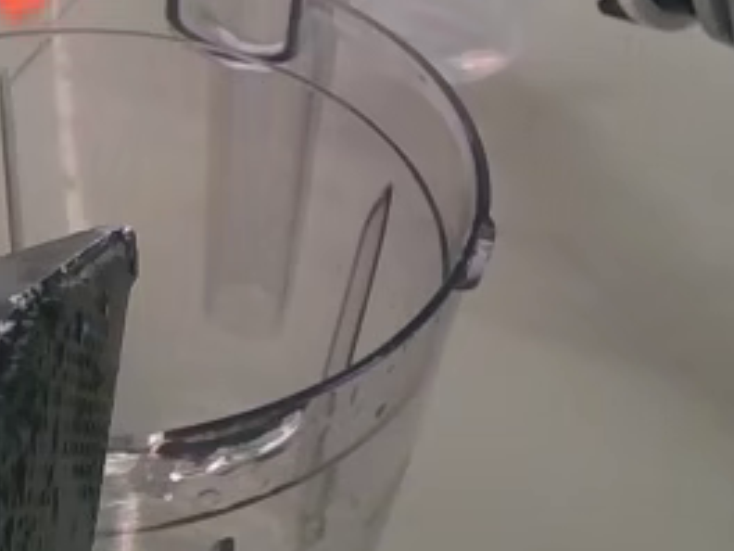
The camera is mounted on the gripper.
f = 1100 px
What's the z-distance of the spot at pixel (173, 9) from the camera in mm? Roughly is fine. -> 227
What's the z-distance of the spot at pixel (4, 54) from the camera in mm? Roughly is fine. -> 227
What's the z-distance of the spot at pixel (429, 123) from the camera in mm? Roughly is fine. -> 199
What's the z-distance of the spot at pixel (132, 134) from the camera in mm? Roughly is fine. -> 243
